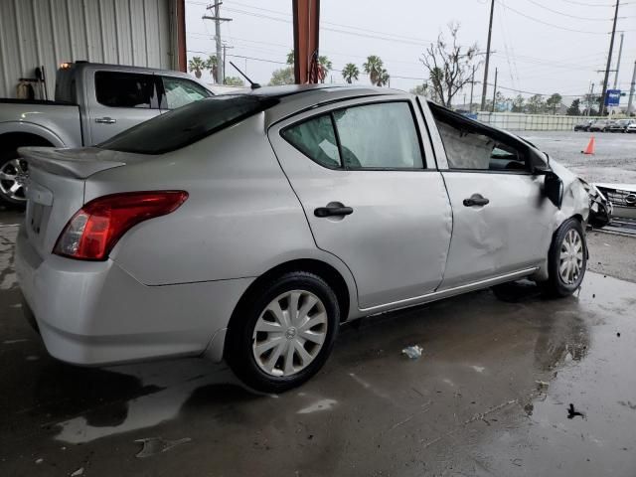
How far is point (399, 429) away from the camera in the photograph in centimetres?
240

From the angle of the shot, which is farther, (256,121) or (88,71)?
(88,71)

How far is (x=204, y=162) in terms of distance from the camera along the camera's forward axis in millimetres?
2322

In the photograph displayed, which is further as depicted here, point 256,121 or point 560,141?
point 560,141

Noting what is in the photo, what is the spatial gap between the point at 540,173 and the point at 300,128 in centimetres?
197

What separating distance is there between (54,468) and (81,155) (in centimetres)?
142

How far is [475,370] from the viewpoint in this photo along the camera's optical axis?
9.80ft

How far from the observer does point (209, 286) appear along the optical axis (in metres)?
2.27

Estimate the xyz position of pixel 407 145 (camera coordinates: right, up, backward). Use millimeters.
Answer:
(528, 546, -3047)

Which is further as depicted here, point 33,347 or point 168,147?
point 33,347

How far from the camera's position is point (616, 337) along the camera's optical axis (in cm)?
349

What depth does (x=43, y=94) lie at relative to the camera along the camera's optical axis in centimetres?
1057

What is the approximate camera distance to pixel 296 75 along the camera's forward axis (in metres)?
9.09

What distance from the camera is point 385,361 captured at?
308cm

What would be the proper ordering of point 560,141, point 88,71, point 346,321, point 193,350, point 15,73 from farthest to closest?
point 560,141
point 15,73
point 88,71
point 346,321
point 193,350

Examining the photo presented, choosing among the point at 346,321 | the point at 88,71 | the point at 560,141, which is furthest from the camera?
the point at 560,141

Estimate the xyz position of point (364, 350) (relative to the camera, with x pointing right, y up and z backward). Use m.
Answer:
(0.29, -0.70, -3.23)

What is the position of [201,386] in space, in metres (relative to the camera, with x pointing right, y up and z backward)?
(-0.62, -0.78, -2.74)

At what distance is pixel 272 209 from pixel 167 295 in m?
0.61

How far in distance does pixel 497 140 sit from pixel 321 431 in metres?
2.38

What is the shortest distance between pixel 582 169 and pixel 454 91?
551 centimetres

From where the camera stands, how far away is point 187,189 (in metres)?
2.22

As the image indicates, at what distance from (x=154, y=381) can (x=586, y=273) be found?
4.06 metres
